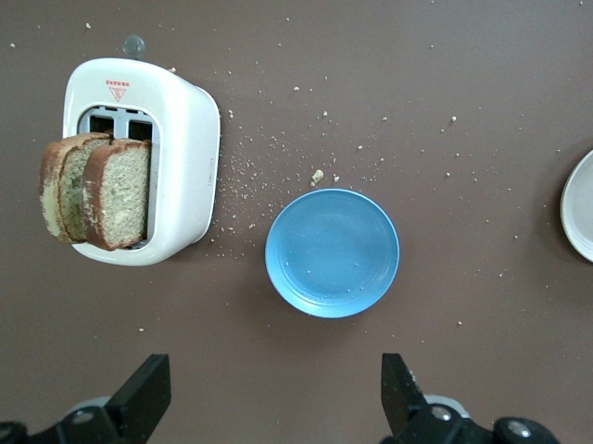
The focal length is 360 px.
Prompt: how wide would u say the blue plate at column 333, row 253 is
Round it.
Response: Best guess: 8 in.

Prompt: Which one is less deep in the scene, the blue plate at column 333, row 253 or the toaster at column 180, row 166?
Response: The nearer one is the toaster.

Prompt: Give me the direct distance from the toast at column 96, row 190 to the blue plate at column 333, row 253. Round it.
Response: About 13 in apart.

